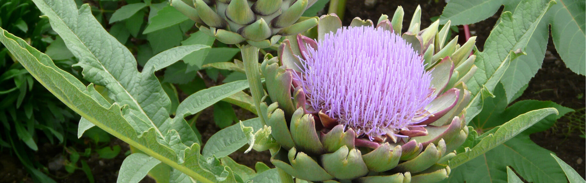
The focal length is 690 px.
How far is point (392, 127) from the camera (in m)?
0.444
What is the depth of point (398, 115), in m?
0.443
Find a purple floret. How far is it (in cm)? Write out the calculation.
Location: (367, 80)
Edges: (303, 60), (430, 101)
Apparent size = sqrt((430 - 303)**2 + (101 - 60)**2) = 133 px
Physical size ~ 8.5 cm
Depth = focal length * physical size / apparent size = 690 * 8.5 / 133 = 44.1 cm
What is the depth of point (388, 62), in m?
0.449
